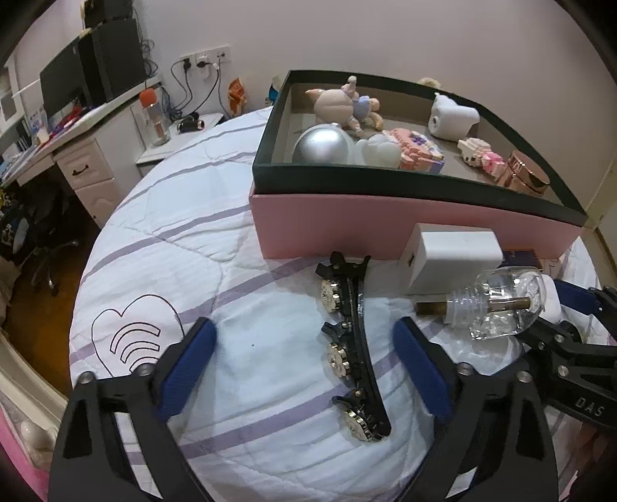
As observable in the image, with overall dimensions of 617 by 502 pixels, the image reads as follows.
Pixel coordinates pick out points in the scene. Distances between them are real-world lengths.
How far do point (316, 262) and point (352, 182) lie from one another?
0.166 ft

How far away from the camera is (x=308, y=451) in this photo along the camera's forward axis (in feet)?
0.238

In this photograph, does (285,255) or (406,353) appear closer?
(406,353)

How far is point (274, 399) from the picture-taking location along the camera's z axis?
0.284 feet

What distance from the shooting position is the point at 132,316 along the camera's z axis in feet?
0.343

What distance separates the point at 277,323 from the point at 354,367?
4.1 cm

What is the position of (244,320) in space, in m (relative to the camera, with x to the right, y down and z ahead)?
(-0.028, 0.032, 0.109)

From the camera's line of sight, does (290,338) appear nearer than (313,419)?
No

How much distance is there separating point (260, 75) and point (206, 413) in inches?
44.98

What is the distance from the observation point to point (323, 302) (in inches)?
4.45

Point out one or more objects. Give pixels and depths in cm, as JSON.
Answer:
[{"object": "black hair clip", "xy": [353, 348], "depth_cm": 9.4}]

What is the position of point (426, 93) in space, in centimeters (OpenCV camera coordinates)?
(16.3, -21.2, 22.7)

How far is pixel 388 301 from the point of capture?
0.379 feet

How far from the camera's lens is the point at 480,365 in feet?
0.296

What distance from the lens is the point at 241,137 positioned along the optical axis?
0.220m

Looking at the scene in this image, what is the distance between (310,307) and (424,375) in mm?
62

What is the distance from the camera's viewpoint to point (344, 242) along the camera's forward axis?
120mm

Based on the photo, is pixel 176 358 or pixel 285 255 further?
pixel 285 255
